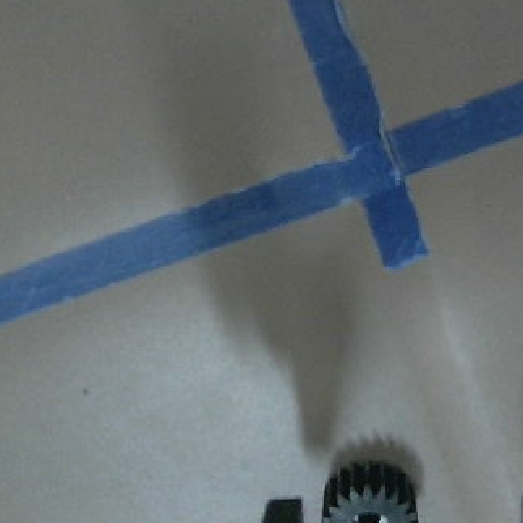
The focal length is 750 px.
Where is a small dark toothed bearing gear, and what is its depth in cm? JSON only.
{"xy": [369, 520], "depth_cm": 16.9}
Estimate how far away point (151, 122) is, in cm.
15.0
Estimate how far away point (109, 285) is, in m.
0.160
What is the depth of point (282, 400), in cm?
16.9
